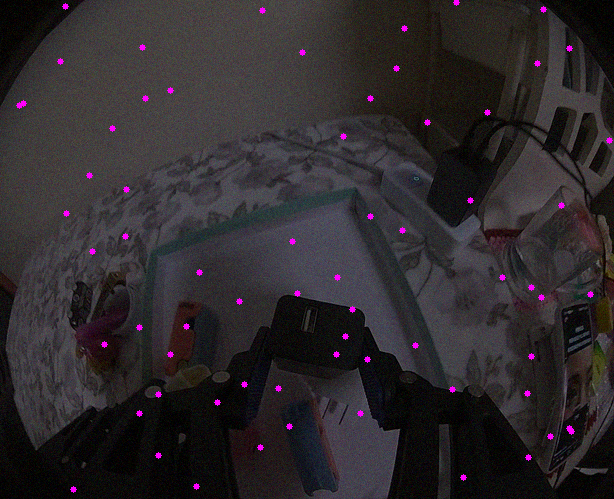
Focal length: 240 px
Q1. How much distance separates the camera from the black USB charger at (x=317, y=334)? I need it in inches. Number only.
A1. 3.9

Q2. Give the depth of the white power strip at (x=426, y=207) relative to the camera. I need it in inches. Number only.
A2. 8.0

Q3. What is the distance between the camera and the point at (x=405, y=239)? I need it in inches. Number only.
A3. 8.7

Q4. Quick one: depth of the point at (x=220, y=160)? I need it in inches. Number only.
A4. 12.9

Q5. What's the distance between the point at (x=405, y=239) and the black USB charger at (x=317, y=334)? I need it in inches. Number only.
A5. 6.4

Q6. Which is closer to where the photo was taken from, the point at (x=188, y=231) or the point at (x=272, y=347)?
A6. point at (x=272, y=347)

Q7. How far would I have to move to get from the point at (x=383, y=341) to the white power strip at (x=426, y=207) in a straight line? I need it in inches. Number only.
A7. 5.1

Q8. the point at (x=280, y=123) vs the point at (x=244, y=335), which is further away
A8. point at (x=280, y=123)

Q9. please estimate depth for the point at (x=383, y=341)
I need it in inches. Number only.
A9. 6.8

